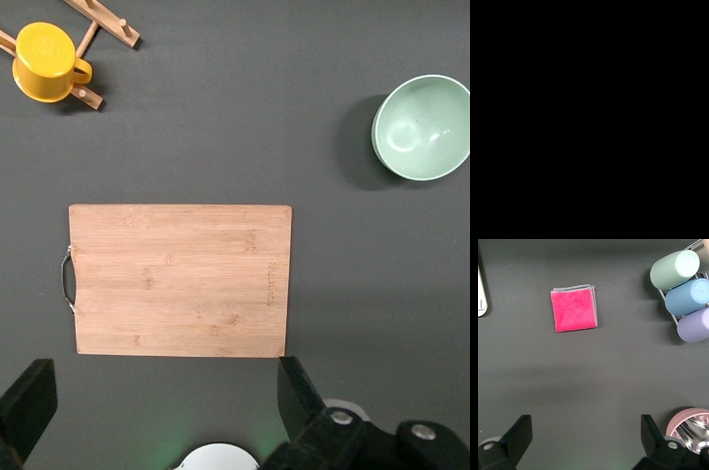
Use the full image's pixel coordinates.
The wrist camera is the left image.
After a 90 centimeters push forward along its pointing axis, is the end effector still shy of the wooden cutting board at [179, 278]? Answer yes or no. no
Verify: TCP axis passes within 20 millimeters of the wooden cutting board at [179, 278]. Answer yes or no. no
